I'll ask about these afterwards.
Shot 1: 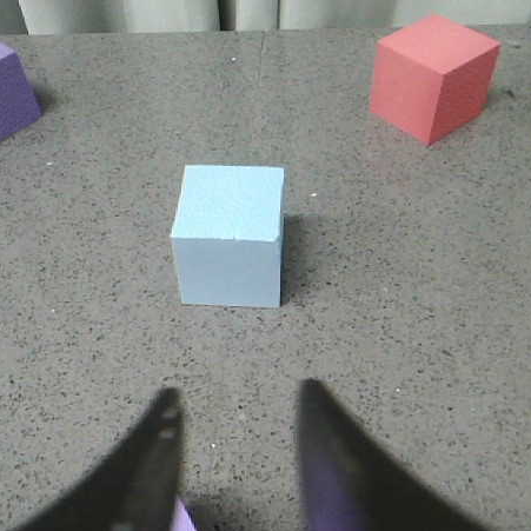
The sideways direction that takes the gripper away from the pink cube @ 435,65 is left.
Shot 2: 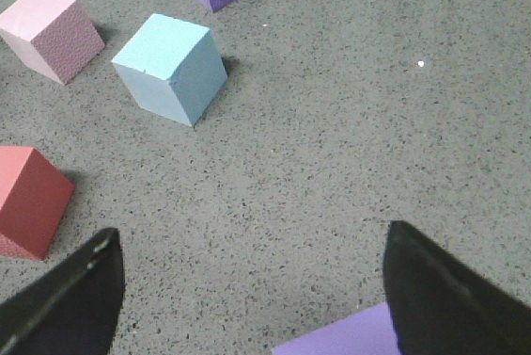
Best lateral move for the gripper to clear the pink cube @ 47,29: right.
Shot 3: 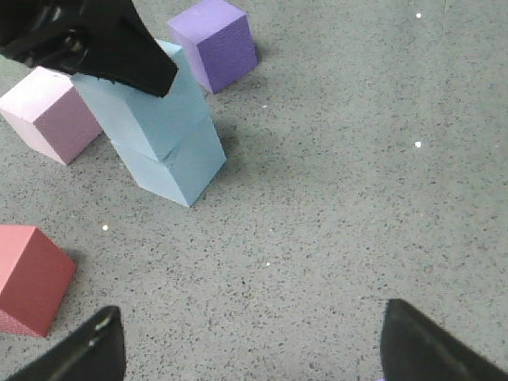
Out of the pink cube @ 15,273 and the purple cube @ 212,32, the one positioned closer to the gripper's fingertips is the pink cube.
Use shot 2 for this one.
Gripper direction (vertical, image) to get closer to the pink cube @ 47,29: up.
